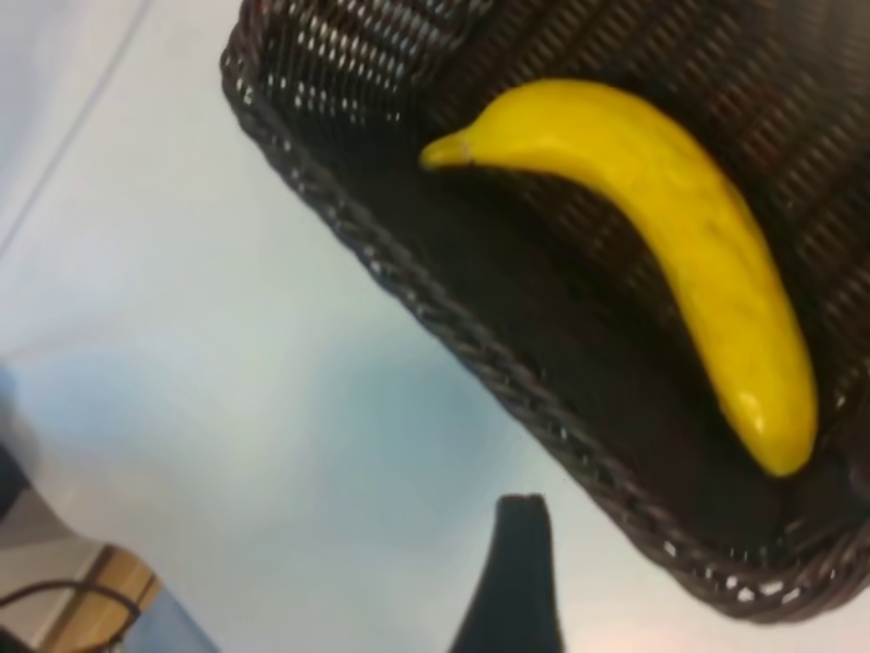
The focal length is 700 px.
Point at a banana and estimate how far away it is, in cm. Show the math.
Pixel: (593, 135)
Edge pixels: (498, 98), (813, 378)
Size in pixels = √((813 − 498)² + (378 − 98)²) = 421 px
Real size ≈ 15.6 cm
Depth = focal length × real size / size in pixels = 700 × 15.6 / 421 = 25.9 cm
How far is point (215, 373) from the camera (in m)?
0.360
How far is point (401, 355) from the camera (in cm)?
32.6
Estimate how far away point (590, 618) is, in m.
0.283
